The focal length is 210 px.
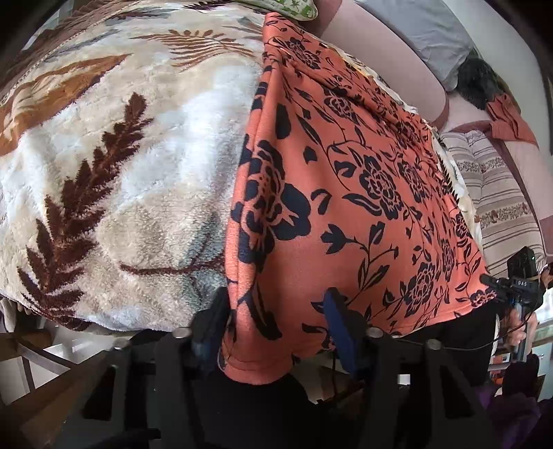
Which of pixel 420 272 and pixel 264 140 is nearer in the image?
pixel 264 140

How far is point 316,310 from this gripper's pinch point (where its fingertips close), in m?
0.031

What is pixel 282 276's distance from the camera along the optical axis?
122mm

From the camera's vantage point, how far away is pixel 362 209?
0.162 m

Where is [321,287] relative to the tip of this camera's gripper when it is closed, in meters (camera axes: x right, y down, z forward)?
(0.030, -0.002, 0.003)

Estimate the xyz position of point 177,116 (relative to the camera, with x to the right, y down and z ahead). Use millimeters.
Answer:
(-65, -80, 112)

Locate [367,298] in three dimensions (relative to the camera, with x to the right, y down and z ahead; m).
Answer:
(0.077, 0.051, 0.160)

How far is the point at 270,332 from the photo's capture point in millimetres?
112

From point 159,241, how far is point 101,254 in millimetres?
35

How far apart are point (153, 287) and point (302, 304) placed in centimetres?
8.9

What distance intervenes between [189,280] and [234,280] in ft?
0.089

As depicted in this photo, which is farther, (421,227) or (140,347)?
(421,227)

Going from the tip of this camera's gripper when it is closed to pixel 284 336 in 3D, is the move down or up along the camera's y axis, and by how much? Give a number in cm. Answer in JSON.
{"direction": "down", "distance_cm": 2.8}

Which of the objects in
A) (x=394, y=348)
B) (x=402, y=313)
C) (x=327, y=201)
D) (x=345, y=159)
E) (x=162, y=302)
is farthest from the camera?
(x=402, y=313)

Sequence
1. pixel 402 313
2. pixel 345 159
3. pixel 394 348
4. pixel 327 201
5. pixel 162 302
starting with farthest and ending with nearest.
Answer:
pixel 402 313 > pixel 345 159 > pixel 327 201 > pixel 162 302 > pixel 394 348

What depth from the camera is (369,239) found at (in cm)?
16.0

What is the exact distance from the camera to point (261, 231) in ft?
0.354

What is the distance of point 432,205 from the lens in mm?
262

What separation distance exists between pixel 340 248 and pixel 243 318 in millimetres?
80

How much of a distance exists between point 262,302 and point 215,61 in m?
0.176

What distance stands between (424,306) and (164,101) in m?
0.345

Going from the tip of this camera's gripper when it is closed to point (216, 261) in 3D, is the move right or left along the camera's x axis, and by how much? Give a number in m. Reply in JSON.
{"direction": "left", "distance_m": 0.032}

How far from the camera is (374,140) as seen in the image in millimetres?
223

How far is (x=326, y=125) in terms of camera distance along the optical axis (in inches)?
6.75

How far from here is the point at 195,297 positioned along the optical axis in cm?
10.8

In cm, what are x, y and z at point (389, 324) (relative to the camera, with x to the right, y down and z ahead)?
(12.5, 9.6, 19.5)

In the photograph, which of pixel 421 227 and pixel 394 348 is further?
pixel 421 227
